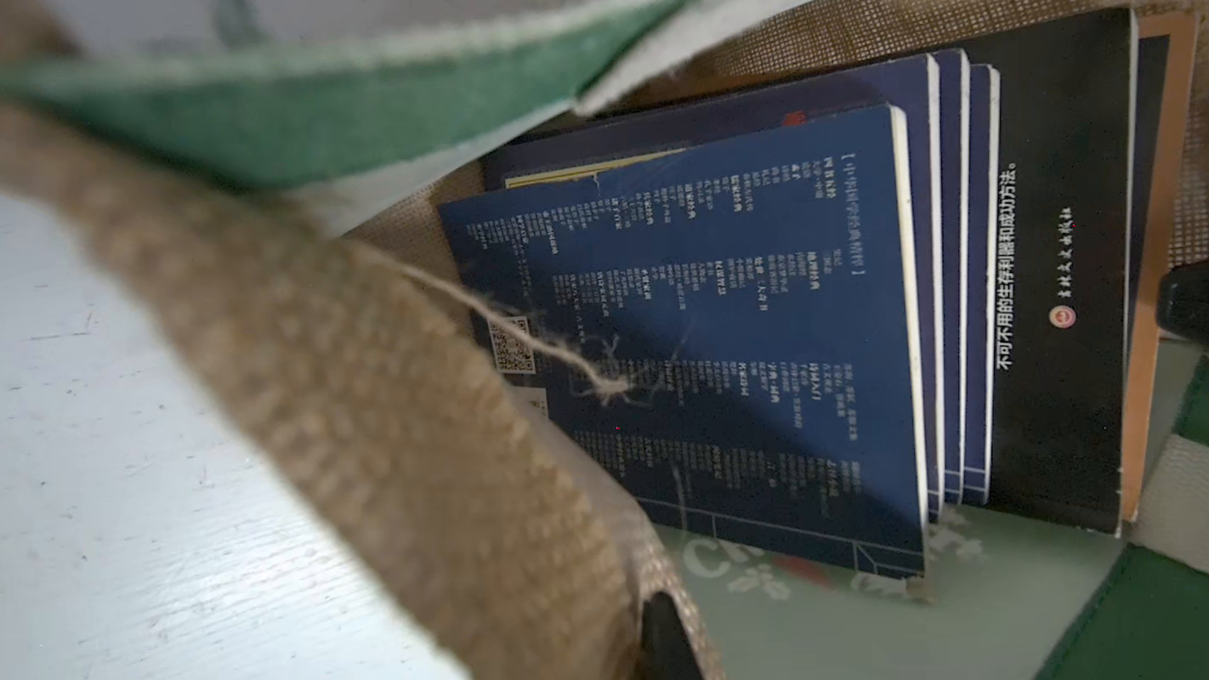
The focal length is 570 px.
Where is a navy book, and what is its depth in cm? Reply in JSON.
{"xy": [720, 268], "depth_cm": 16.6}
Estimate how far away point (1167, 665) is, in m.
0.141
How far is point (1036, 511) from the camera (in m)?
0.189
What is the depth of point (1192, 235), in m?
0.185
